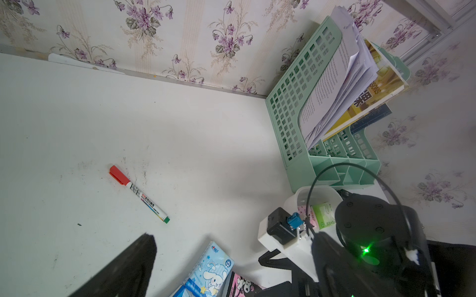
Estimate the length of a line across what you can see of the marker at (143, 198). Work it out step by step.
Actual span ≈ 14.2 cm
Endpoints: (110, 168), (168, 221)
Apparent span = √((168 − 110)² + (221 − 168)²) = 79 px
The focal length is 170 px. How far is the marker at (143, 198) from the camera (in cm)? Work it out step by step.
Depth = focal length × actual span ÷ apparent span = 170 × 14.2 ÷ 79 = 30.6 cm
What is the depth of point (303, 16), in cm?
45.5
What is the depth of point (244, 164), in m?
0.444
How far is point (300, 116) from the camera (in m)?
0.459
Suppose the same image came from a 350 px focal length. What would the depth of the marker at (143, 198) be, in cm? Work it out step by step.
Depth = focal length × actual span ÷ apparent span = 350 × 14.2 ÷ 79 = 62.9 cm
